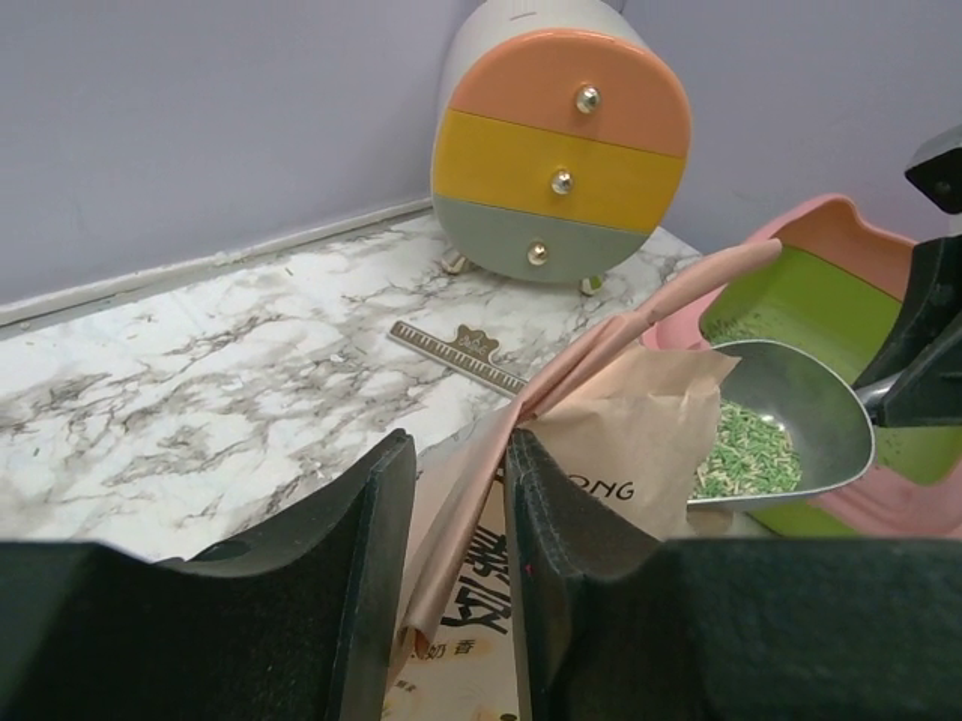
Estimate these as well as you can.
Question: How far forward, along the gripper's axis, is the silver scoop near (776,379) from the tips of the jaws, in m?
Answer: ~0.099 m

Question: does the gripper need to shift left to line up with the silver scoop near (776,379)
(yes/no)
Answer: No

